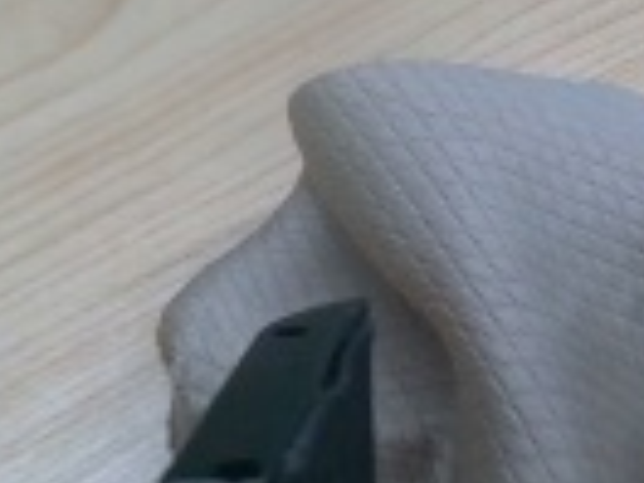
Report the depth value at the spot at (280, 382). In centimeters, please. about 8.6 centimeters
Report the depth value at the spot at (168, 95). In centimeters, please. about 18.9 centimeters
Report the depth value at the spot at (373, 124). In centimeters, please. about 11.3 centimeters
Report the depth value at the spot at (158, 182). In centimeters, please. about 17.8 centimeters
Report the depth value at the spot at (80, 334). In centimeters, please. about 16.0 centimeters
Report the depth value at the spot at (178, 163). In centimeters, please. about 18.0 centimeters
